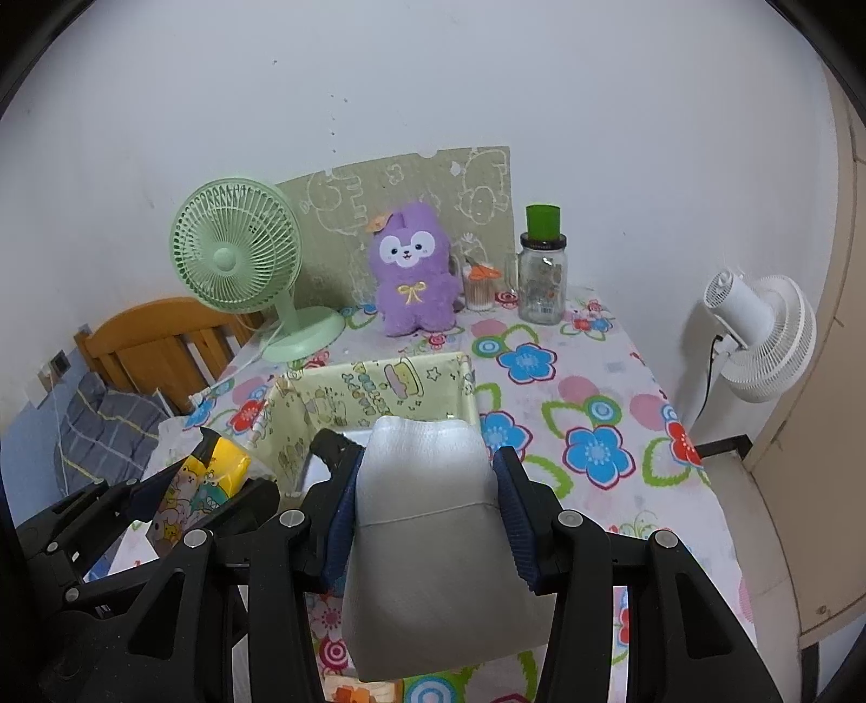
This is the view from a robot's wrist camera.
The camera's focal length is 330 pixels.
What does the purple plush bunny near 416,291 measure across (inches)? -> 4.8 in.
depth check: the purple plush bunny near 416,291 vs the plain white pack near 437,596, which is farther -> The purple plush bunny.
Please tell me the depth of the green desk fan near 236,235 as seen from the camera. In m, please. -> 0.365 m.
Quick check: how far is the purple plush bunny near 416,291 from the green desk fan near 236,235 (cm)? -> 28.5 cm.
